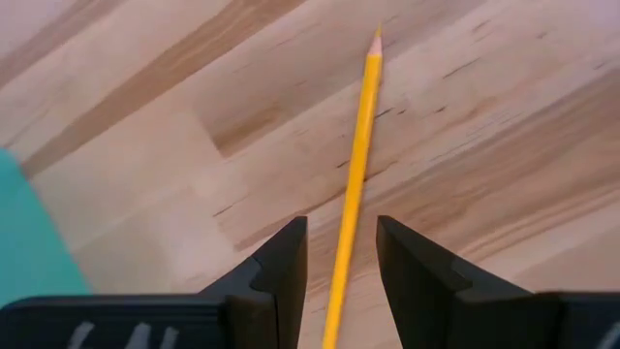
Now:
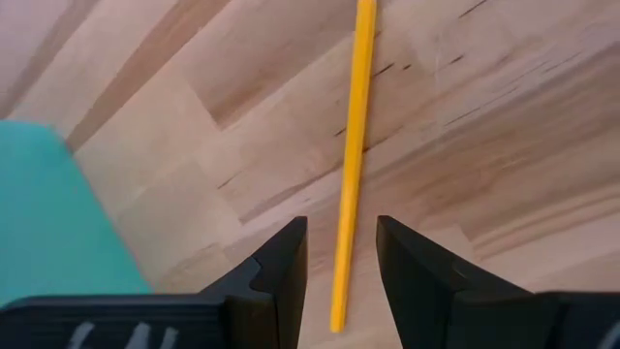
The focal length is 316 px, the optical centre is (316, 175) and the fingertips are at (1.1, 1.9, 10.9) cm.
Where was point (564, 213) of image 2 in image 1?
[515, 232]
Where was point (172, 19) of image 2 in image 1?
[184, 48]
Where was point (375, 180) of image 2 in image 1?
[372, 206]
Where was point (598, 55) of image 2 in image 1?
[536, 113]
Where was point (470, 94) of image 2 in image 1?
[448, 137]
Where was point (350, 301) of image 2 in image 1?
[344, 320]
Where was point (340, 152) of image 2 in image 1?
[342, 181]
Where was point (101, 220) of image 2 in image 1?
[60, 254]
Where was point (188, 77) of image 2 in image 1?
[194, 104]
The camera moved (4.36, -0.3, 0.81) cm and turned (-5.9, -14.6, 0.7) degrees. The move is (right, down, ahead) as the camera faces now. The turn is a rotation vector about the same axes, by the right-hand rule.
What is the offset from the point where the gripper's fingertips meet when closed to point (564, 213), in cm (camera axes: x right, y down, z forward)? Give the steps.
In image 1: (515, 232)
Lens distortion: small
With the camera's turn undone = (515, 232) rotated by (5.9, 14.6, -0.7) degrees = (649, 205)
Parallax in x = 649 - 564 = 85 px
Pixels from centre = 649 - 316 = 333 px
Depth = (focal length * move right - pixels from centre * move ahead) / parallax = (316 * 4.36 - 333 * 0.81) / 85 = (1377.76 - 269.73) / 85 = 1108.03 / 85 = 13.0 cm
Right of the camera = (x - centre x) * depth / focal length = (564 - 316) * 13.0 / 316 = 10.2 cm
Down from the camera = (y - centre y) * depth / focal length = (213 - 175) * 13.0 / 316 = 1.6 cm
From the fingertips = (right, down, depth) - fingertips = (10.2, 1.6, 13.0) - (1.1, 1.9, 10.9) = (9.1, -0.3, 2.1) cm
Would the fingertips close on that exact spot? no
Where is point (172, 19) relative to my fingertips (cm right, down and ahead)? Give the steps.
In image 1: (184, 48)
Lens distortion: small
With the camera's turn undone = (184, 48) rotated by (5.9, 14.6, -0.7) degrees = (266, 20)
Parallax in x = 266 - 172 = 94 px
Pixels from centre = 266 - 316 = -50 px
Depth = (focal length * move right - pixels from centre * move ahead) / parallax = (316 * 4.36 - (-50) * 0.81) / 94 = (1377.76 - (-40.5)) / 94 = 1418.26 / 94 = 15.1 cm
Right of the camera = (x - centre x) * depth / focal length = (172 - 316) * 15.1 / 316 = -6.9 cm
Down from the camera = (y - centre y) * depth / focal length = (19 - 175) * 15.1 / 316 = -7.5 cm
From the fingertips = (right, down, depth) - fingertips = (-6.9, -7.5, 15.1) - (1.1, 1.9, 10.9) = (-8.0, -9.4, 4.2) cm
Would the fingertips close on that exact spot? no
